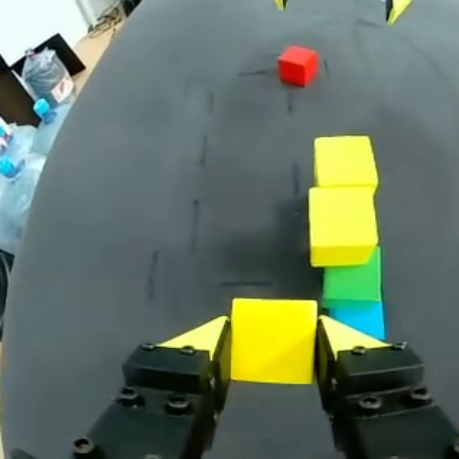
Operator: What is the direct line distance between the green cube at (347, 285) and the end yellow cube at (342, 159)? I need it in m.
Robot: The vector from the green cube at (347, 285) to the end yellow cube at (342, 159) has a length of 0.064 m.
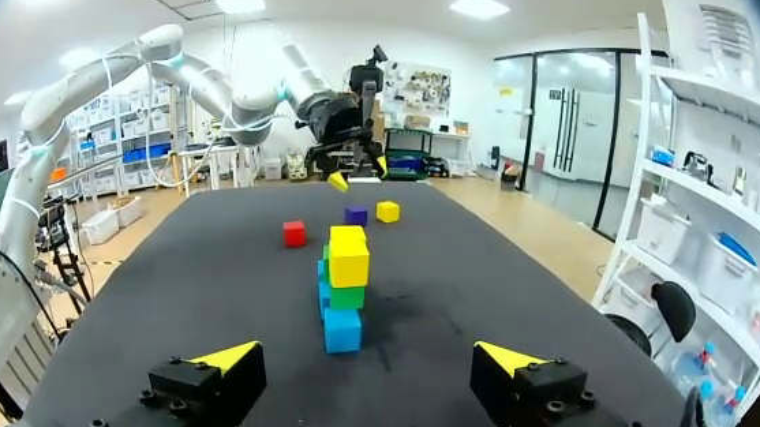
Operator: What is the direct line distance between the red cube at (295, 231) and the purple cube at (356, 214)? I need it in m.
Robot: The vector from the red cube at (295, 231) to the purple cube at (356, 214) has a length of 0.119 m.
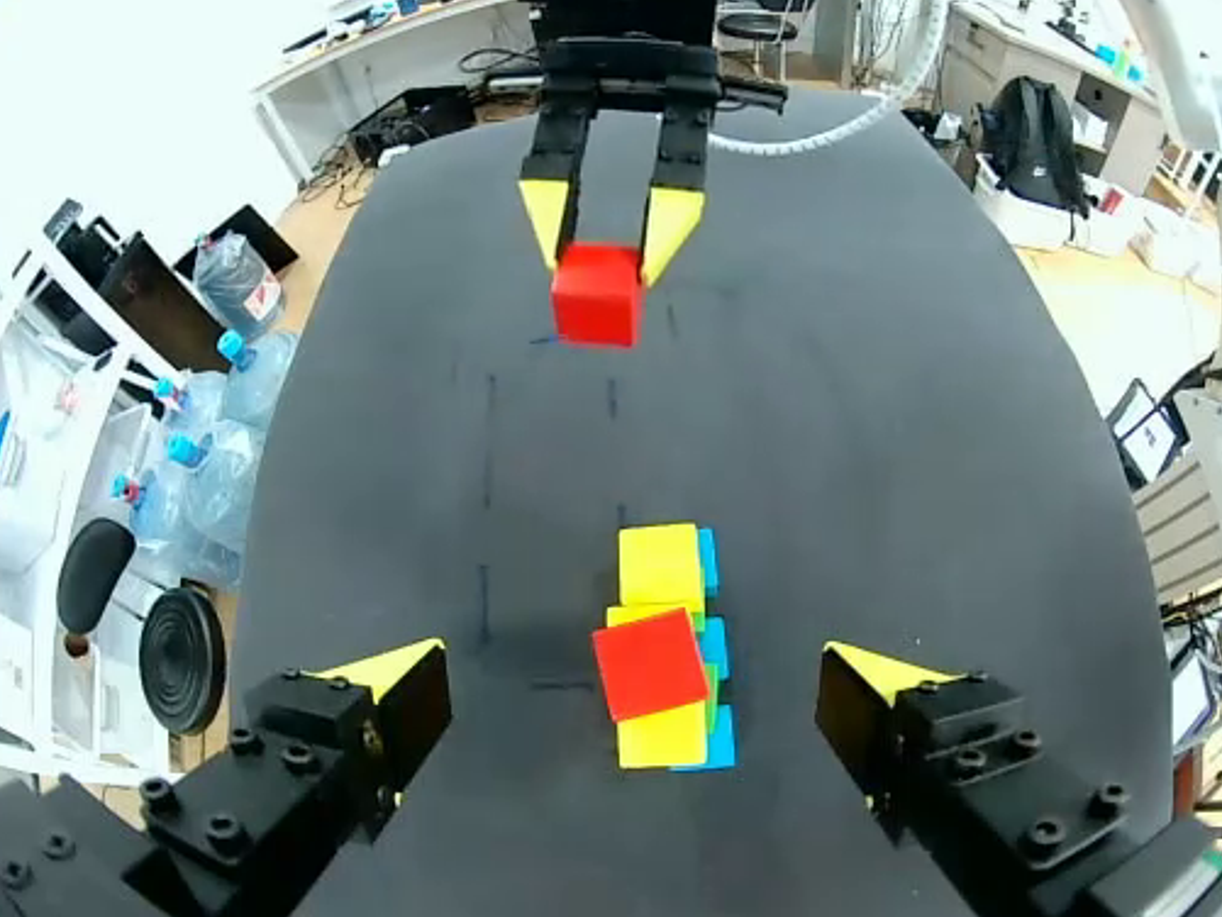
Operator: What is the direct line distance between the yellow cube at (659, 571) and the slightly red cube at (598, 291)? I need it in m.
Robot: The vector from the yellow cube at (659, 571) to the slightly red cube at (598, 291) has a length of 0.107 m.
